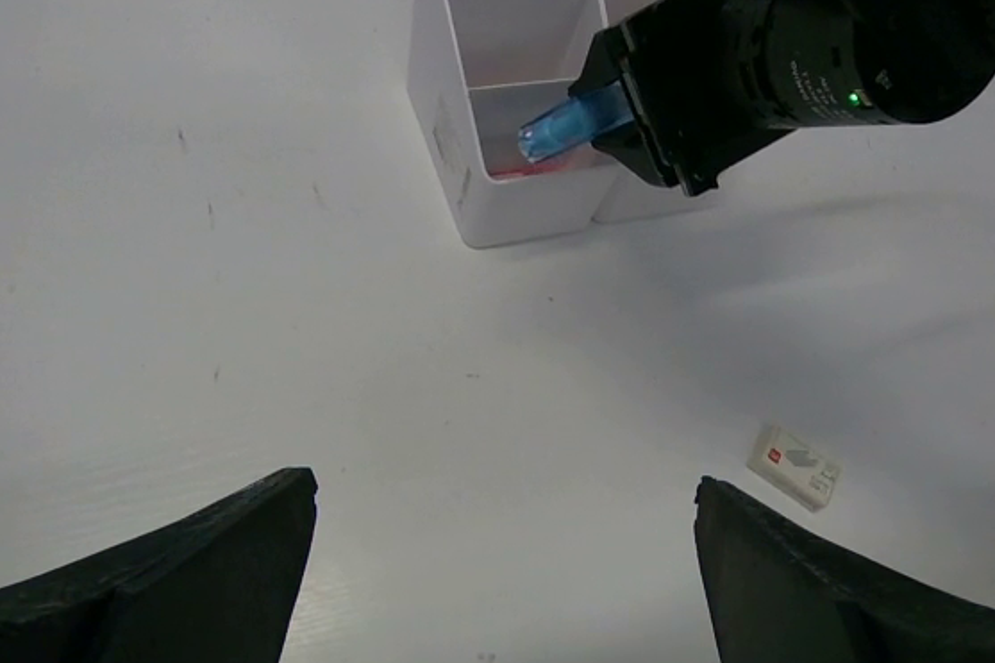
the white compartment block located at (x=499, y=50) along-axis offset from the gripper tips: 36 cm.
sideways offset of the blue marker located at (x=586, y=117) from fingertips: 3 cm right.
fingers to the blue marker located at (x=586, y=117) forward along the tool axis: 25 cm.
L/R of the white compartment block located at (x=499, y=50) w.r.t. gripper: Left.
